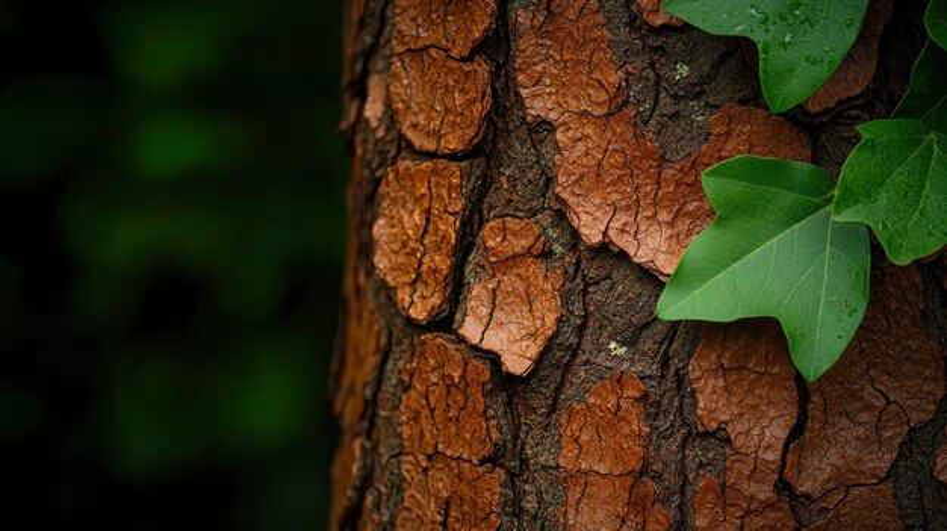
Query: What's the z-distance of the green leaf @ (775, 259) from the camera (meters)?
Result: 0.373 m
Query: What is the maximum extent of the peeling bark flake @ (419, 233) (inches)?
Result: 2.1 in
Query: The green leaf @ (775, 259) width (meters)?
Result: 0.066 m
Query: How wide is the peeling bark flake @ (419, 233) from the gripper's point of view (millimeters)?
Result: 28 mm
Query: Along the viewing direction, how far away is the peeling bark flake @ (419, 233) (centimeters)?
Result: 43.1 cm
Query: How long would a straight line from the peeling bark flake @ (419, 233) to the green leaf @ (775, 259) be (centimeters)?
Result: 12.2 cm
